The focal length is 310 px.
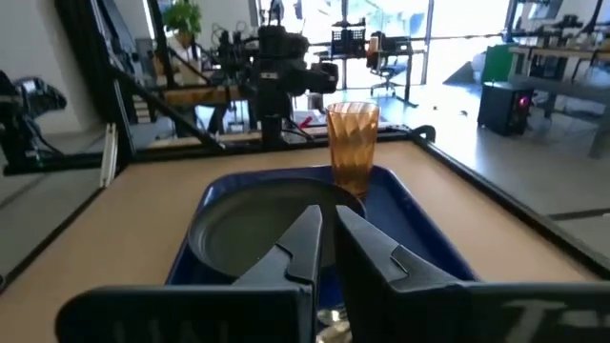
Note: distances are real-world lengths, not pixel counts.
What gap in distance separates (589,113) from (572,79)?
47.7 centimetres

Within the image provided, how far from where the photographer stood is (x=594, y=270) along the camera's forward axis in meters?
0.386

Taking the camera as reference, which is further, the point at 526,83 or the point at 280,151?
the point at 526,83

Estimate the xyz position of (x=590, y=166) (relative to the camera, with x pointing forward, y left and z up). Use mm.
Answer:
(2921, -2740, 58)

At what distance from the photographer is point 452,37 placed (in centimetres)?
492.3

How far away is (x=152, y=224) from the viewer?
541 mm

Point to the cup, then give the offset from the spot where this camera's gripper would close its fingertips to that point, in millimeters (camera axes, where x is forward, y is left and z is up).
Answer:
(353, 143), offset (412, -75, 67)

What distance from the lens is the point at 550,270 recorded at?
0.396 metres

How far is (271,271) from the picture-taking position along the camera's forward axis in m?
0.063

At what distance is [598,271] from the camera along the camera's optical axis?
0.381 metres

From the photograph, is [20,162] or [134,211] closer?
[134,211]

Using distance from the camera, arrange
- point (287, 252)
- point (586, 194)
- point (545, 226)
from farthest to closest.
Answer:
1. point (586, 194)
2. point (545, 226)
3. point (287, 252)

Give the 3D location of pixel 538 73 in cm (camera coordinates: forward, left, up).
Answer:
(406.9, -312.4, 130.5)

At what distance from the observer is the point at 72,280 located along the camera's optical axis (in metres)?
0.422

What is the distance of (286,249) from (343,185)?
0.498 metres

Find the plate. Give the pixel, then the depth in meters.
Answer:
[257, 229], 0.485 meters

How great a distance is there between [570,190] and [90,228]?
3.269 meters

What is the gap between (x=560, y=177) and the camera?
2.753m

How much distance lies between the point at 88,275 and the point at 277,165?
44.1cm
